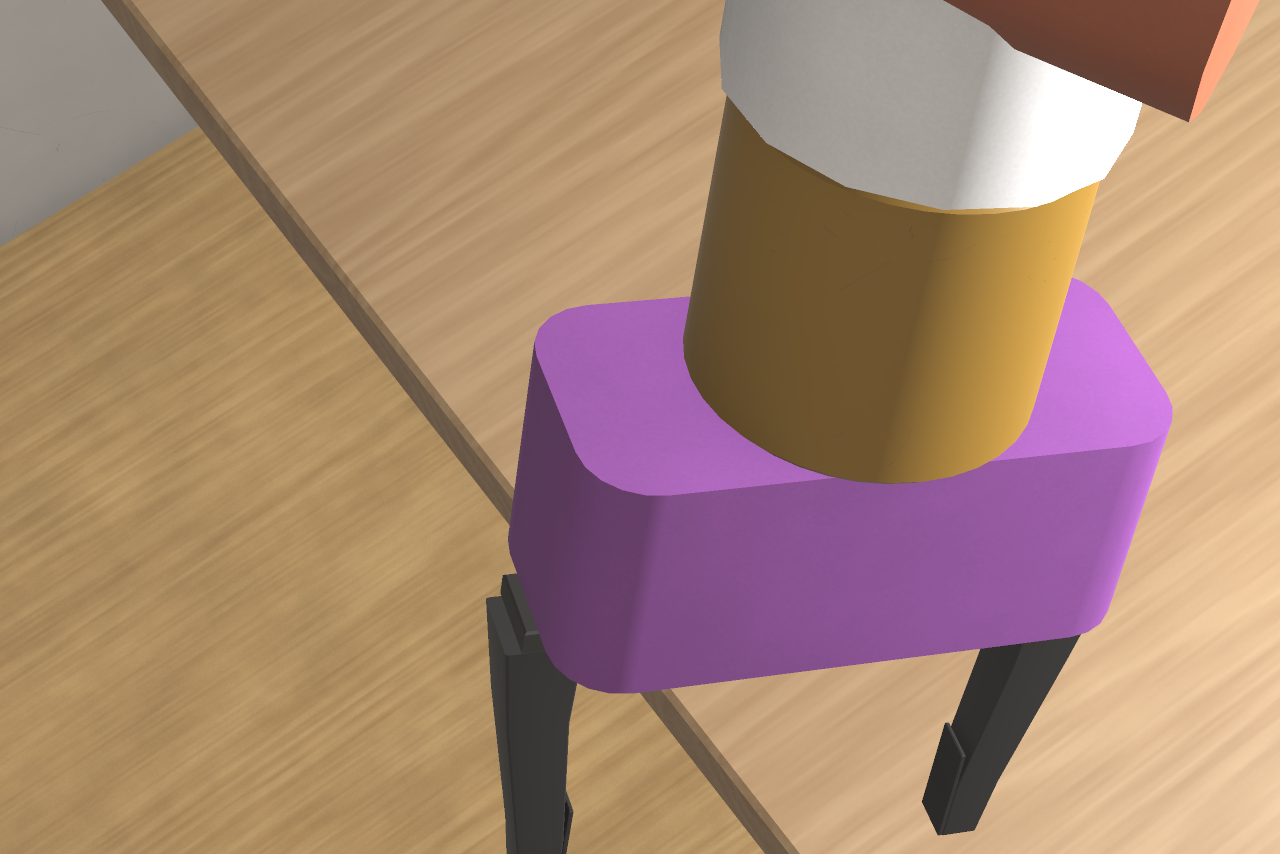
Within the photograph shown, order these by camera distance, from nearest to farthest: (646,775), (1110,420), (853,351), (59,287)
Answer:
(853,351), (1110,420), (646,775), (59,287)

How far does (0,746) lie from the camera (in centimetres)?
150.6

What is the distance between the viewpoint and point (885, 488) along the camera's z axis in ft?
1.651

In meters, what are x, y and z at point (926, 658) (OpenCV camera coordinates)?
(0.081, 0.066, 0.776)

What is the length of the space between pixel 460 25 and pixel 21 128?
75.3 cm

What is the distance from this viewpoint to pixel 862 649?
0.532 metres

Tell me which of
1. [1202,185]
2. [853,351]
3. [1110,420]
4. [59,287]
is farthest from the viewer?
[59,287]

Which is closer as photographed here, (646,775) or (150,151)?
(646,775)

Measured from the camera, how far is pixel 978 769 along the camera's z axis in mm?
607

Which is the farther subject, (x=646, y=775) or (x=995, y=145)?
(x=646, y=775)

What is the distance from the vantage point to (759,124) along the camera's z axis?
1.505 ft

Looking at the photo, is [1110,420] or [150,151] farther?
[150,151]

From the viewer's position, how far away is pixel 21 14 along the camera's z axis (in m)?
1.473

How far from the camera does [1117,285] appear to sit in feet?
2.707

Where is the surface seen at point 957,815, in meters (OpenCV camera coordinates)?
(0.071, 0.087, 0.616)

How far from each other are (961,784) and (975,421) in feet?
0.472

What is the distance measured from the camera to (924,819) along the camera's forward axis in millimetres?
756

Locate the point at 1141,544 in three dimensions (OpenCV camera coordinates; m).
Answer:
(0.145, 0.034, 0.790)

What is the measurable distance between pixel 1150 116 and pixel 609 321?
37.3 centimetres

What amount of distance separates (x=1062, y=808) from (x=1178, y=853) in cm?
3.4

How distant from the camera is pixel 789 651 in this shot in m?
0.526

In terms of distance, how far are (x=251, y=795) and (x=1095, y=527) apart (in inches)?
40.48
